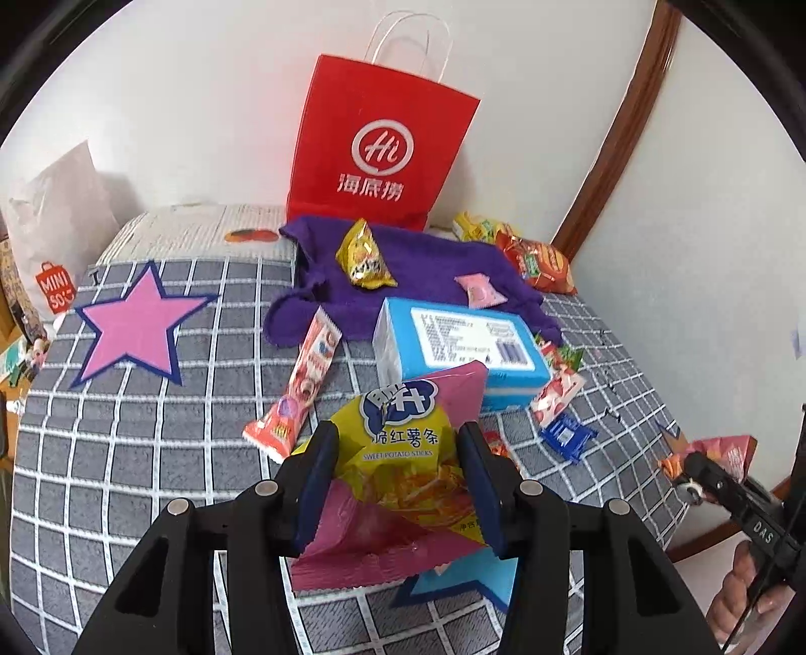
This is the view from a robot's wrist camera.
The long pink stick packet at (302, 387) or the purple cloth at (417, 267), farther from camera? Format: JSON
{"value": "purple cloth"}
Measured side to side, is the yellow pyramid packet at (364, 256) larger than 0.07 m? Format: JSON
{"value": false}
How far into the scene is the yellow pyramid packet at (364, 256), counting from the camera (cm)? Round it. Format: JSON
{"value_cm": 35}
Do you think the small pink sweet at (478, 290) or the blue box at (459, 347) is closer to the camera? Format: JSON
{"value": "blue box"}
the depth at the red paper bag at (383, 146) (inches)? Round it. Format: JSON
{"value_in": 14}
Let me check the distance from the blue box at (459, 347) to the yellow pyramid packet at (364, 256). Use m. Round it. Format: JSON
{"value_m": 0.17}
